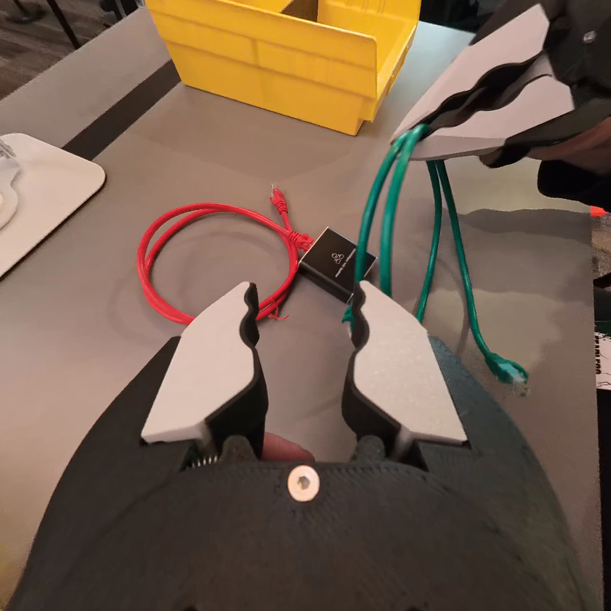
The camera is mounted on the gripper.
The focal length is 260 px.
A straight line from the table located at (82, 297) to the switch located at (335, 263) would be 238 millimetres long.
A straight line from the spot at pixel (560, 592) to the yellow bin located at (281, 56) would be 412 millimetres long.
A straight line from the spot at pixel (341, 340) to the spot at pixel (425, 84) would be 431 millimetres long.
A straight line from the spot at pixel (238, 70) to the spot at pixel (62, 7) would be 3032 millimetres long.
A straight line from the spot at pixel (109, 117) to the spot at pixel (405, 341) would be 468 millimetres long.
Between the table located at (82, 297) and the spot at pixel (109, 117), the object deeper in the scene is the spot at pixel (109, 117).
